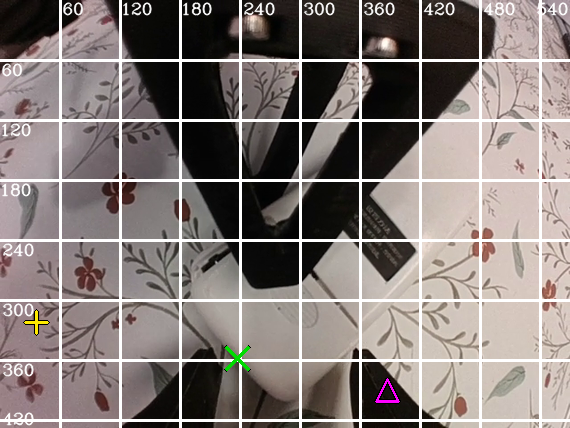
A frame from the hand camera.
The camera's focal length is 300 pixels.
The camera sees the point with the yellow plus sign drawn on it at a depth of 0.090 metres.
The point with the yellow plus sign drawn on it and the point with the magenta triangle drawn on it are 0.130 metres apart.
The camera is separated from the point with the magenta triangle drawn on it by 0.066 metres.
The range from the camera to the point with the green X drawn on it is 0.086 metres.
